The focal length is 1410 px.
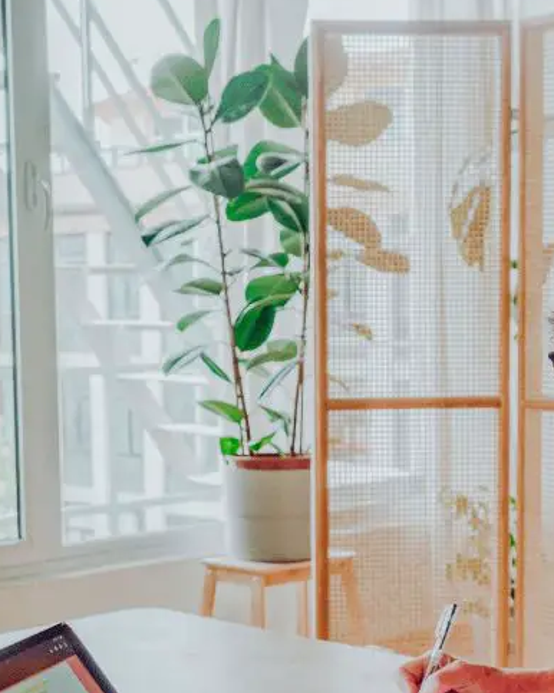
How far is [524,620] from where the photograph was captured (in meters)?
3.54

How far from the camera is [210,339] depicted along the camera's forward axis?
4.30 m

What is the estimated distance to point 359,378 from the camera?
3.45 meters

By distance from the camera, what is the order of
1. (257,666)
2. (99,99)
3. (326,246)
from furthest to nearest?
(99,99) > (326,246) > (257,666)

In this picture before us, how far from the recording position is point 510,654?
3565 mm

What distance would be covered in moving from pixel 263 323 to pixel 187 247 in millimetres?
556

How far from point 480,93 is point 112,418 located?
1.48 metres

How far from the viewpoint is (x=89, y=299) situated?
13.5 ft

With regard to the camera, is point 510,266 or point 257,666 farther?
point 510,266

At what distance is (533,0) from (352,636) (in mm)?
2653

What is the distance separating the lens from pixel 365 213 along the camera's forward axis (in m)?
3.44

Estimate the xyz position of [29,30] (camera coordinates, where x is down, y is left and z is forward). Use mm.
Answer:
(-828, 648, 3826)

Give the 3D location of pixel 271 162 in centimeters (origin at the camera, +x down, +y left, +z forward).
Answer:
(-49, 1, 386)

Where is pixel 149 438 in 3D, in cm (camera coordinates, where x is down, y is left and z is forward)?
(28, 38, 431)

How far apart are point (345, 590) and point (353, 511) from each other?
0.64ft

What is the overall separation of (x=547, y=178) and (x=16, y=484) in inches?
63.5

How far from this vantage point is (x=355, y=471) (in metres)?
3.45

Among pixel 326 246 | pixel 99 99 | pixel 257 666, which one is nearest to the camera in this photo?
pixel 257 666

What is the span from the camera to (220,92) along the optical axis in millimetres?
4100

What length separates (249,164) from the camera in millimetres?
3929

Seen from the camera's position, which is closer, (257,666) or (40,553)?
(257,666)

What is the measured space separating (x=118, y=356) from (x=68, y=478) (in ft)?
1.30

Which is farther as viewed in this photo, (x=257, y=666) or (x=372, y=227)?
(x=372, y=227)
